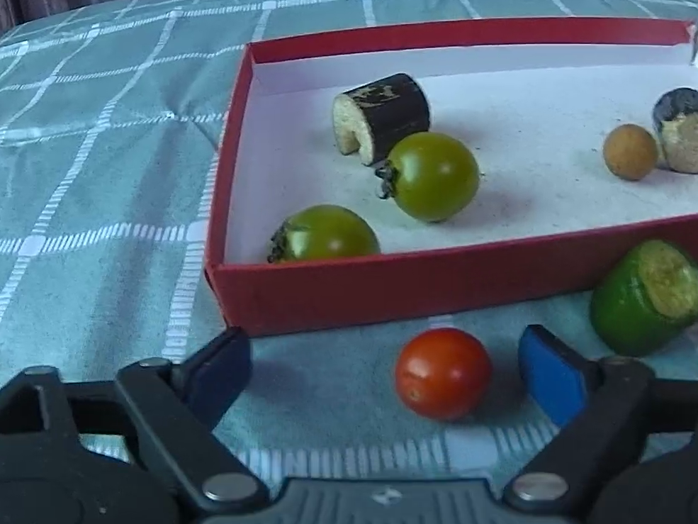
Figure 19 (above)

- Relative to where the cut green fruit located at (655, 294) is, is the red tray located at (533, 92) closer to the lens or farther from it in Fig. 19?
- farther
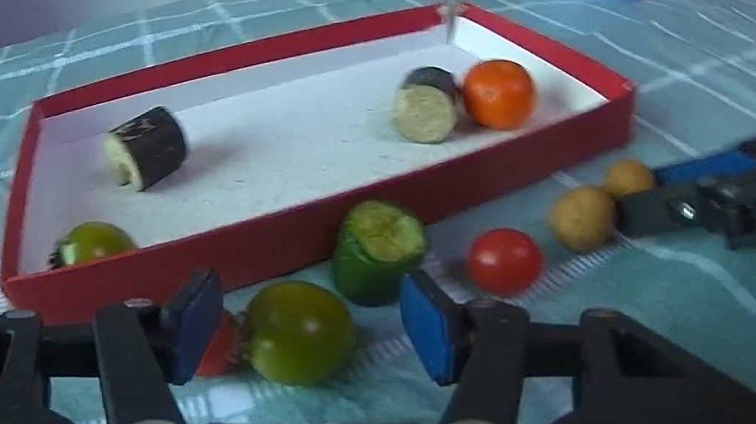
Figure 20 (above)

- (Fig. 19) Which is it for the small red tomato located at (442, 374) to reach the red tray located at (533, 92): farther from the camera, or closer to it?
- farther
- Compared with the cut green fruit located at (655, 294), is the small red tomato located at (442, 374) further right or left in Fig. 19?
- left
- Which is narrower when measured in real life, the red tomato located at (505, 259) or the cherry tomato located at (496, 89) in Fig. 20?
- the red tomato
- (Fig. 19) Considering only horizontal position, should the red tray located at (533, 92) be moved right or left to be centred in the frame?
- left
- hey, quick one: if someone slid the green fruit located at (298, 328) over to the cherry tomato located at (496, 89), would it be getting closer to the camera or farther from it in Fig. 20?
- farther
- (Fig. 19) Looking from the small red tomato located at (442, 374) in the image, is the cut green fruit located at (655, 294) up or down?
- up
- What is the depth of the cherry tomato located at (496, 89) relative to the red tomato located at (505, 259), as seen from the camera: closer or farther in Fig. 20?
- farther
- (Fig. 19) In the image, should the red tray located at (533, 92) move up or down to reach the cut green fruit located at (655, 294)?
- down
